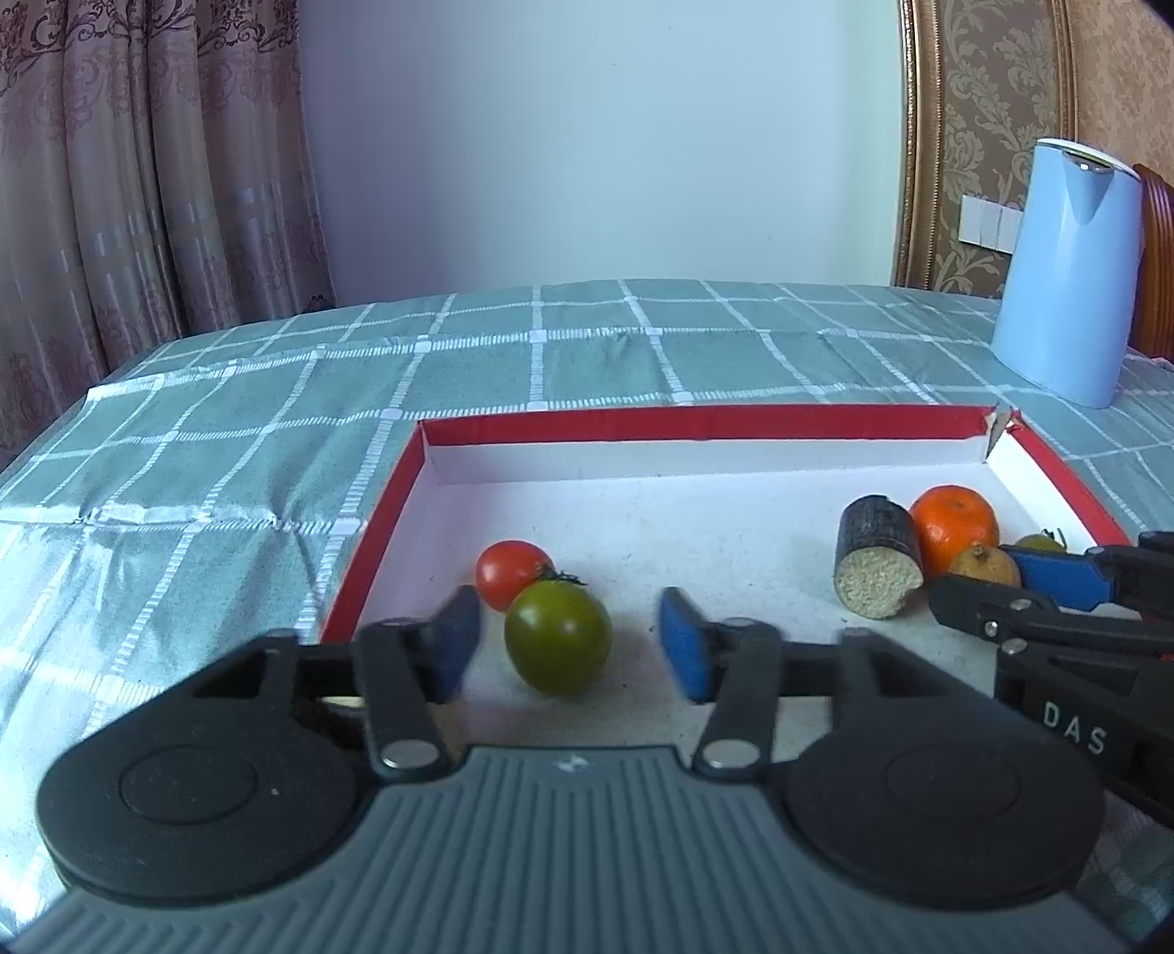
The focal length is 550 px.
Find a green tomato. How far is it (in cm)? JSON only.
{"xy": [556, 627], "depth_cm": 13.9}
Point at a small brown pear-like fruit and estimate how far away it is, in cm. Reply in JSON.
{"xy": [980, 561], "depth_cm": 15.0}
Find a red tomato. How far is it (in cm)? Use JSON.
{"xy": [511, 564], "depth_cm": 18.3}
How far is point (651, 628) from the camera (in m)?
0.183
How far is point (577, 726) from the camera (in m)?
0.152
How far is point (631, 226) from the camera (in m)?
0.999
